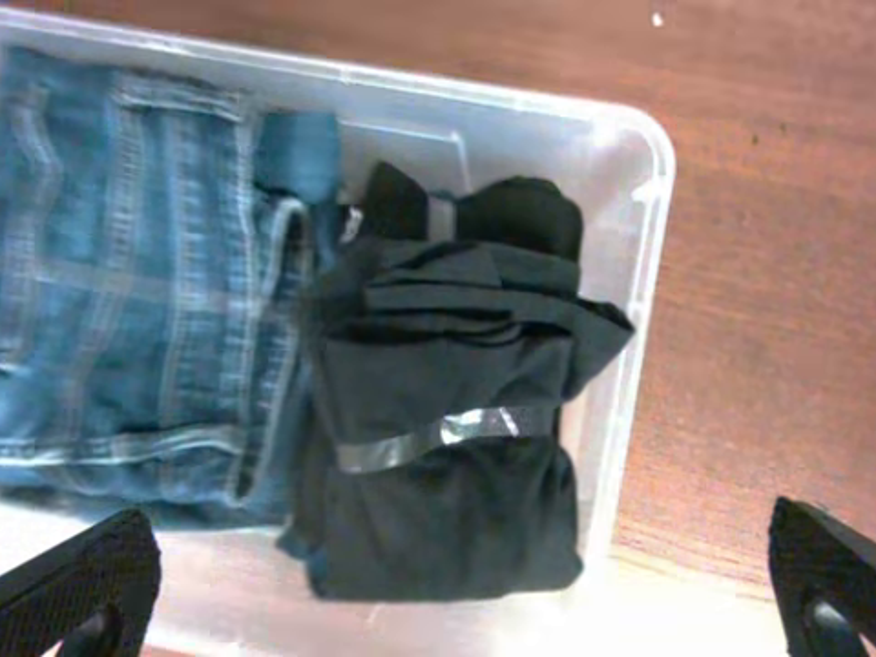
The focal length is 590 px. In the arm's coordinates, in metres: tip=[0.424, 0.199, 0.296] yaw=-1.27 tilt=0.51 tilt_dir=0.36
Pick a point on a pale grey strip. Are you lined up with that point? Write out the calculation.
Pale grey strip: at (453, 429)
Where the gripper would land: (453, 438)
Error right in the image ~ 0.000 m
Error up in the image ~ 0.004 m
Image right, in the arm's axes = (cos(yaw), sin(yaw)) = (cos(-1.27), sin(-1.27)) = (0.296, -0.955)
Image up, in the arm's axes = (-sin(yaw), cos(yaw)) = (0.955, 0.296)
Move = error right * image right + error up * image up = 0.000 * (0.296, -0.955) + 0.004 * (0.955, 0.296) = (0.004, 0.001) m
Goal = tip + move = (0.424, 0.199) + (0.004, 0.001) = (0.428, 0.200) m
Distance to move = sqrt(0.004**2 + 0.001**2) = 0.004 m
Lined up (within 0.02 m)? 0.004 < 0.02, so yes
